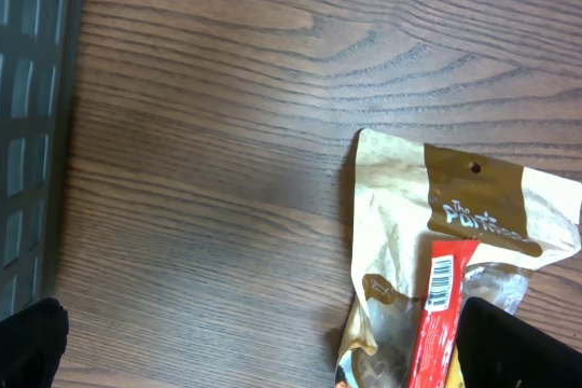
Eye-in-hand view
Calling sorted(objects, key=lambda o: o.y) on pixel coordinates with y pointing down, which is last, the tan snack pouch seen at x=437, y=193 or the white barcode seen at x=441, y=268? The white barcode.
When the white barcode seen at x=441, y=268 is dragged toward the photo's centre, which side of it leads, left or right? Left.
